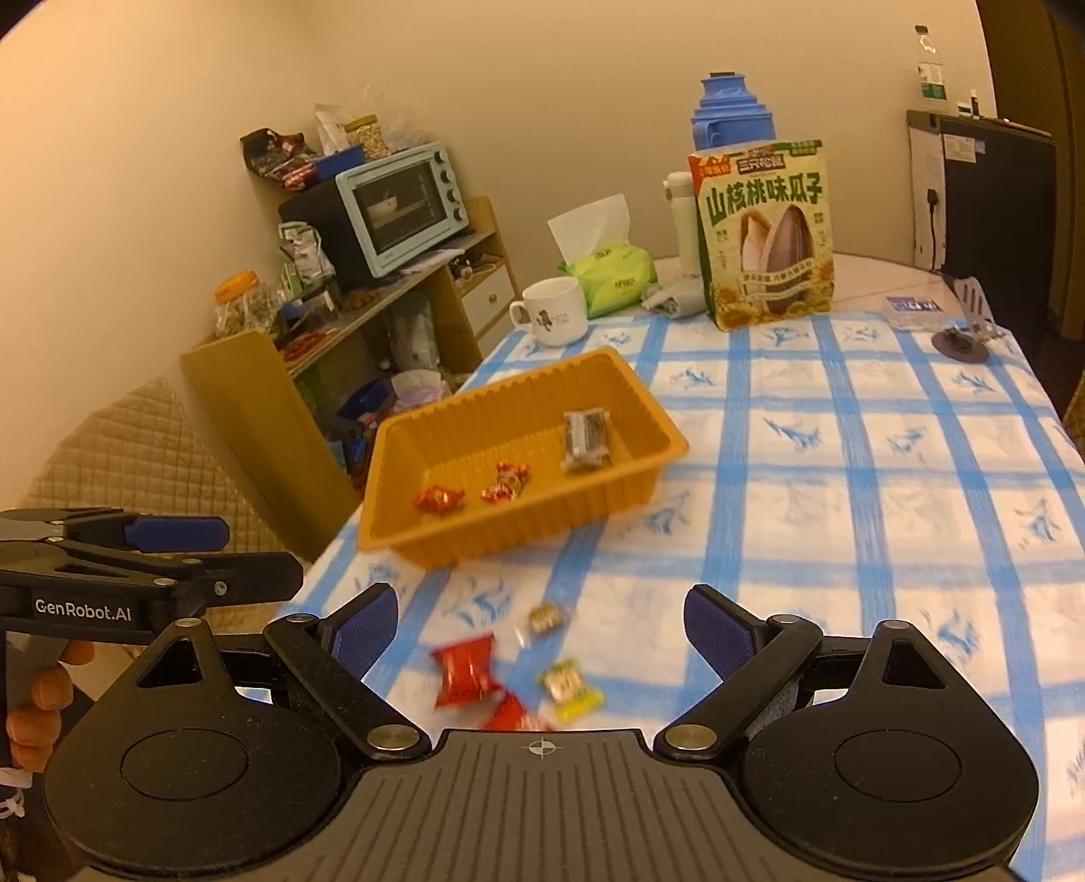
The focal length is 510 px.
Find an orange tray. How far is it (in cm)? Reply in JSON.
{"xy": [449, 442], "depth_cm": 55.7}
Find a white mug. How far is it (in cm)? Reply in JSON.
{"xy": [555, 307], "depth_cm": 68.4}
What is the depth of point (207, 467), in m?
0.88
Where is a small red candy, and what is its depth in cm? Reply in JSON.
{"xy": [465, 663], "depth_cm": 32.1}
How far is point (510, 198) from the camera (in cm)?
137.4
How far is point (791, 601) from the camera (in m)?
0.32
